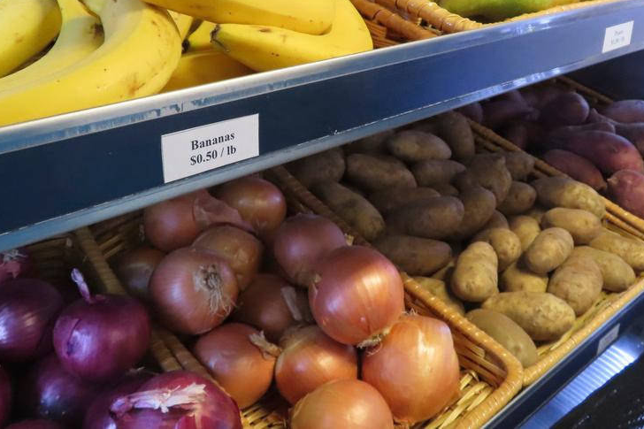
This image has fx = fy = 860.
<question>Decide: the potato at <534, 313> or the small white label at <209, 148>, larger in actual size.
a. the potato
b. the small white label</question>
<answer>a. the potato</answer>
<question>Could you tell me the width of the onion at <101, 333>?
a. 14 cm
b. 7 cm</question>
<answer>b. 7 cm</answer>
<question>How wide is the potato at <534, 313>, for grasping purposes?
a. 4 cm
b. 11 cm
c. 7 cm
d. 18 cm</question>
<answer>a. 4 cm</answer>
